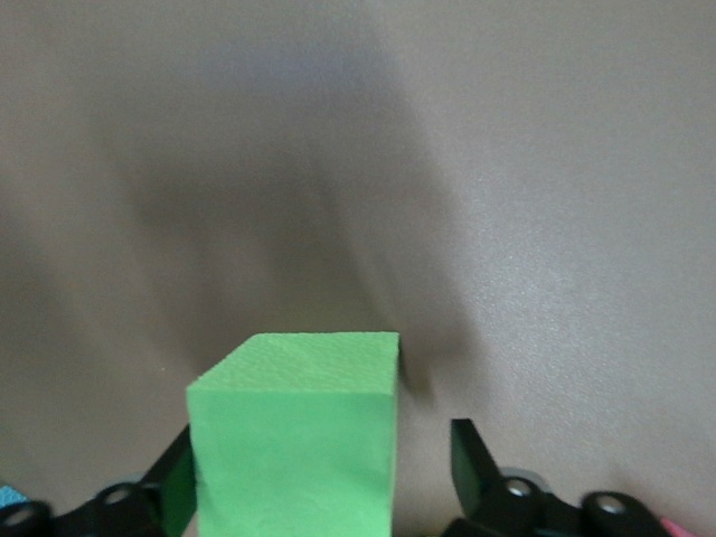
Query: How far away does the spot at (69, 149) sit from the point where this was shot? [cm] Digits only.
Result: 18
Query: From where this photo was taken, how far away is the spot at (672, 502)? [cm] Digits only.
Result: 17
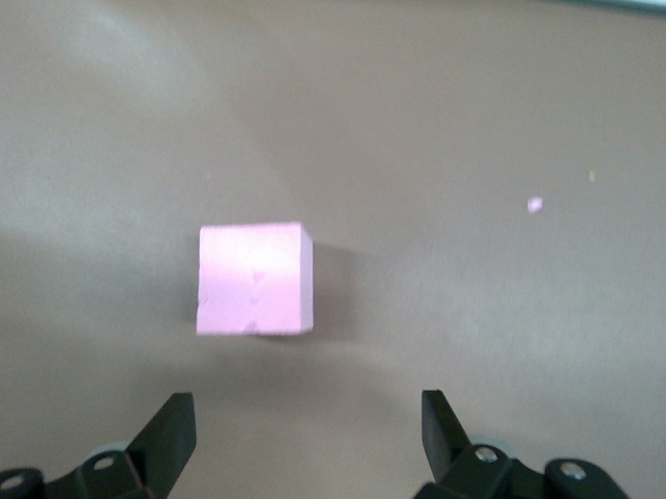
Query: How far away does the spot at (104, 120) sit from the point where this was shot? [cm] Digits only.
Result: 31
Query: From where this photo was taken, how far away is the spot at (567, 99)? [cm] Digits only.
Result: 29
